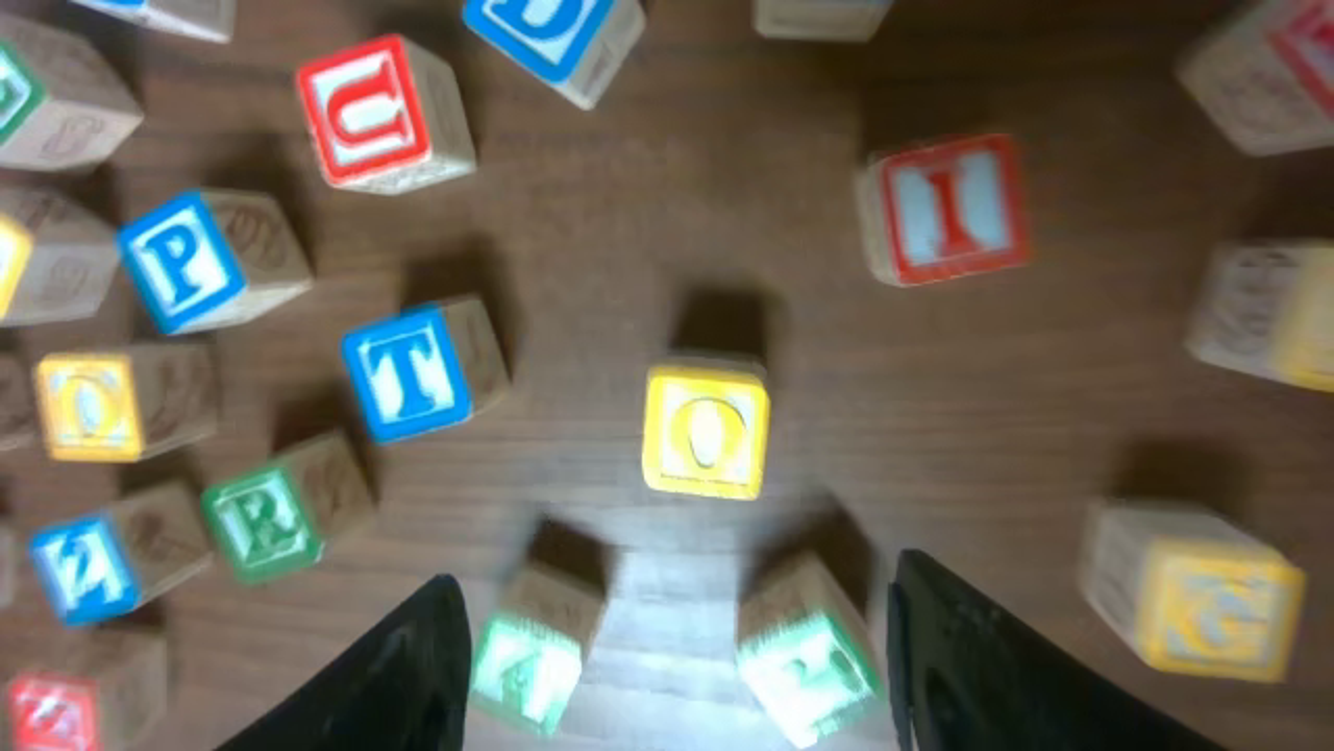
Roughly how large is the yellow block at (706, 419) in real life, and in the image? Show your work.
Physical size: about 3.3 cm
Edge pixels: (700, 494), (711, 367)
Size in pixels = sqrt((711 - 700)^2 + (494 - 367)^2) = 127 px
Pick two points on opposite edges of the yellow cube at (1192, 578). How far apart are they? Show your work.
Physical size: about 4.3 cm
Edge pixels: (1177, 672), (1204, 512)
Size in pixels = sqrt((1204 - 1177)^2 + (672 - 512)^2) = 162 px
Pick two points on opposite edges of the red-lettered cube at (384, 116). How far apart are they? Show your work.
Physical size: about 4.0 cm
Edge pixels: (314, 137), (460, 95)
Size in pixels = sqrt((460 - 314)^2 + (137 - 95)^2) = 152 px
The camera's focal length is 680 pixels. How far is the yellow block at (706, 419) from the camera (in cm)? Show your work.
Depth = focal length * physical size / size in pixels = 680 * 3.3 / 127 = 17.7 cm
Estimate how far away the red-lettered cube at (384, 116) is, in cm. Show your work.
Depth = focal length * physical size / size in pixels = 680 * 4.0 / 152 = 17.9 cm
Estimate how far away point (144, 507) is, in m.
0.213
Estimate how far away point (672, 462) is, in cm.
17.3
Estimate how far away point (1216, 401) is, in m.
0.181
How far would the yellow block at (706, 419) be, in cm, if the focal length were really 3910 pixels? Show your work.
Depth = focal length * physical size / size in pixels = 3910 * 3.3 / 127 = 101.6 cm
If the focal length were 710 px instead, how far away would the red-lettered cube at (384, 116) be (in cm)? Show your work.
Depth = focal length * physical size / size in pixels = 710 * 4.0 / 152 = 18.7 cm
